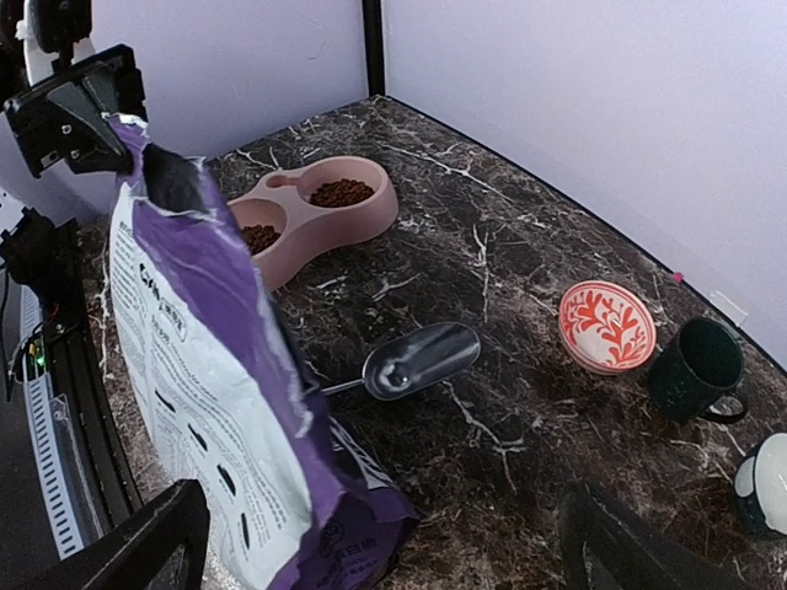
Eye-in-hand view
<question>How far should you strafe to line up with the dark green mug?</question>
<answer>right 29.5 cm</answer>
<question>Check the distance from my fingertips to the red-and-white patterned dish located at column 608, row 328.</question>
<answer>43.1 cm</answer>
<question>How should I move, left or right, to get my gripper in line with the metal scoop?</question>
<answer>right</answer>
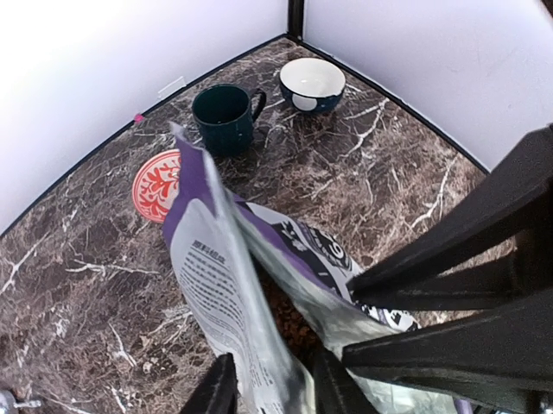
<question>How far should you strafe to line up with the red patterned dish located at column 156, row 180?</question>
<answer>left 17.1 cm</answer>
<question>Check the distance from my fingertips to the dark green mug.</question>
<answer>36.7 cm</answer>
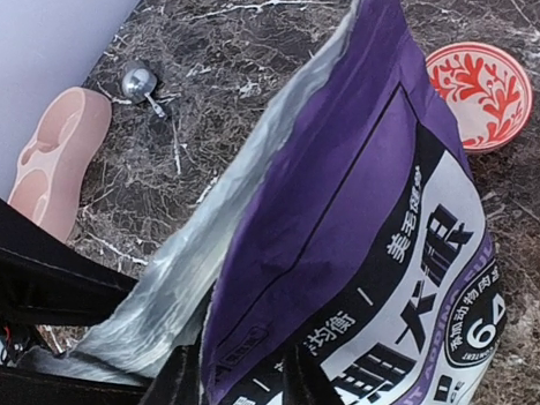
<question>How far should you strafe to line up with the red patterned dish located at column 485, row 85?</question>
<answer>right 23.9 cm</answer>
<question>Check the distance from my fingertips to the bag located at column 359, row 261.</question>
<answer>4.7 cm</answer>
